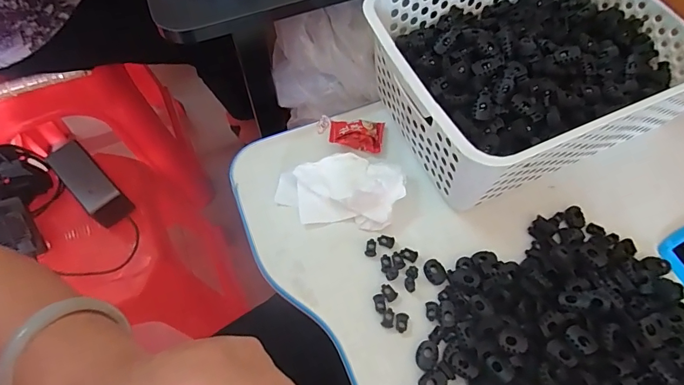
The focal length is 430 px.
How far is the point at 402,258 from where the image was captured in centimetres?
38.1

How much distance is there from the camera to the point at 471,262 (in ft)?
1.23

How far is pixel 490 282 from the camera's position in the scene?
1.168 ft

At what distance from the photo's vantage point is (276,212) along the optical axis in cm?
41.0

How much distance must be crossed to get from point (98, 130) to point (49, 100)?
0.49m

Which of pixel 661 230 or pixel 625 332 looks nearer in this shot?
pixel 625 332

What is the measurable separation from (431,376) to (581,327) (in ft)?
0.39

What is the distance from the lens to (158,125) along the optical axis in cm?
93.2

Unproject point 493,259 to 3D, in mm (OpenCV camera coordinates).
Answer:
(132, 59, 372)

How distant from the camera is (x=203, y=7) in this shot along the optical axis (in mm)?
407

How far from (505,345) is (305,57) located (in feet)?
1.13

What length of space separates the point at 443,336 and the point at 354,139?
7.94 inches

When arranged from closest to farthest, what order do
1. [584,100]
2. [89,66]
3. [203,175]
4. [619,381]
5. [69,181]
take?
[619,381], [584,100], [69,181], [89,66], [203,175]

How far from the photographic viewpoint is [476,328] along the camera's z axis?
0.34 meters

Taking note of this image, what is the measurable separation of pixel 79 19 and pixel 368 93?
50.8 centimetres

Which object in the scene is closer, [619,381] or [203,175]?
[619,381]

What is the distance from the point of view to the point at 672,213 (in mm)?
410

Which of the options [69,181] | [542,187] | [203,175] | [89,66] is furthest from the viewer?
[203,175]

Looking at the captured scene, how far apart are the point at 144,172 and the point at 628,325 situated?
2.225 feet

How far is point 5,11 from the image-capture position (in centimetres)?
60.6

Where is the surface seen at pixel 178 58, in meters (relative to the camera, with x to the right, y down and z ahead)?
(-0.301, -0.246, 0.783)

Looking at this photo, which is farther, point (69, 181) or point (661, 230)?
point (69, 181)

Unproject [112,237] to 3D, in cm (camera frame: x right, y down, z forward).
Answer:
(-33.7, 6.5, 62.6)
